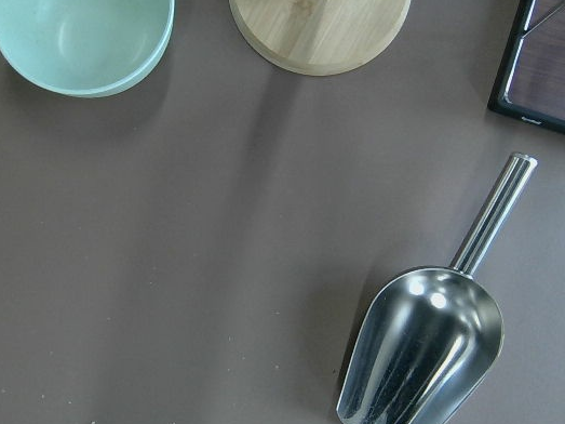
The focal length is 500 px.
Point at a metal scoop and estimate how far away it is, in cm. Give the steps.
Position in the image: (430, 338)
Edges: (407, 271), (503, 332)
Size in the image = sqrt((503 - 407)^2 + (332 - 271)^2) = 114 px
Real size: about 7.9 cm
Distance from the camera = focal length * real size / size in the image = 500 * 7.9 / 114 = 34.6 cm
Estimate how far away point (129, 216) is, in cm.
40.7
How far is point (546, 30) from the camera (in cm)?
40.3
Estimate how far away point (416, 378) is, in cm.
37.2
